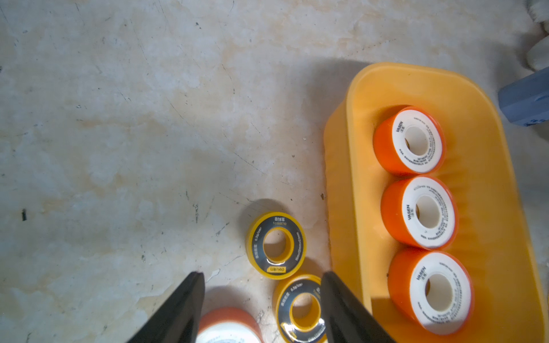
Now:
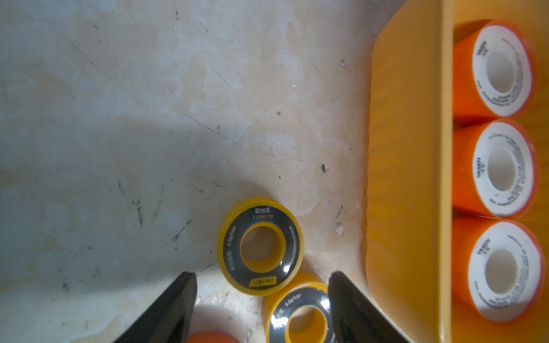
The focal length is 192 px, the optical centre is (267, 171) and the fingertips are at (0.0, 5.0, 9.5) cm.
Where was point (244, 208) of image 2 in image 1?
[267, 217]
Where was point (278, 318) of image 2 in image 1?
[285, 299]
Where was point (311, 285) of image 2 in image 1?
[310, 277]
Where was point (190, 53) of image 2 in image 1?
[239, 114]
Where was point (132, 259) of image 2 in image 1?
[187, 245]
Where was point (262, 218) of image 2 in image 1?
[279, 224]
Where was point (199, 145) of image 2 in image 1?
[239, 172]
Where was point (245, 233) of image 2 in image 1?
[267, 233]
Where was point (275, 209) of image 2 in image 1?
[288, 219]
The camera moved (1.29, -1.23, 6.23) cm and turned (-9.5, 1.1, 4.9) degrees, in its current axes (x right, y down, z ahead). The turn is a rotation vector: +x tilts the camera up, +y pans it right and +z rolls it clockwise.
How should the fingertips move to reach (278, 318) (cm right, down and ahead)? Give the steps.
Match in image 1: (285, 299)
Lens distortion: small
Without the rotation = (285, 299) rotated by (9.5, -1.1, -4.9) degrees = (288, 255)
Disparity in y = 255 - 318 = -63 px
Pixels from centre = 255 - 171 = 84 px
Depth = (focal length * move down - pixels from centre * move ahead) / disparity = (192 * (-1.23) - 84 * 6.23) / (-63) = (-236.16 - 523.32) / (-63) = -759.48 / (-63) = 12.1 cm
Right of the camera ≈ 0.7 cm
Down from the camera ≈ 8.7 cm
From the fingertips = (right, down, depth) - fingertips = (0.7, 8.7, 12.1) - (0.0, 5.0, 9.5) = (0.7, 3.7, 2.6) cm
Between the fingers? no
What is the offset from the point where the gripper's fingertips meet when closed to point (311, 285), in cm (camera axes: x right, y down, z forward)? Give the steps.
Match in image 1: (310, 277)
Lens distortion: small
Without the rotation = (310, 277) rotated by (9.5, -1.1, -4.9) degrees = (310, 235)
Disparity in y = 235 - 285 = -50 px
Pixels from centre = 235 - 171 = 64 px
Depth = (focal length * move down - pixels from centre * move ahead) / disparity = (192 * (-1.23) - 64 * 6.23) / (-50) = (-236.16 - 398.72) / (-50) = -634.88 / (-50) = 12.7 cm
Right of the camera ≈ 2.9 cm
Down from the camera ≈ 7.0 cm
From the fingertips = (right, down, depth) - fingertips = (2.9, 7.0, 12.7) - (0.0, 5.0, 9.5) = (2.9, 2.0, 3.2) cm
Between the fingers? no
